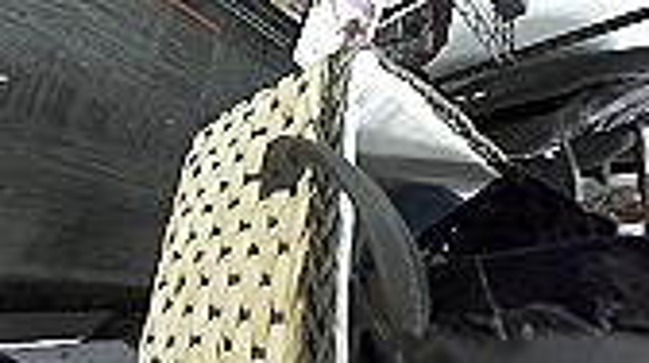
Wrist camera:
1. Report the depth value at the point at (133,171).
The point at (133,171) sits 76.8 centimeters from the camera.
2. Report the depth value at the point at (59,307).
The point at (59,307) sits 65.9 centimeters from the camera.
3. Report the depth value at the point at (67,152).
The point at (67,152) sits 68.5 centimeters from the camera.
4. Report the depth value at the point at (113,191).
The point at (113,191) sits 73.9 centimeters from the camera.
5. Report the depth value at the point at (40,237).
The point at (40,237) sits 64.6 centimeters from the camera.
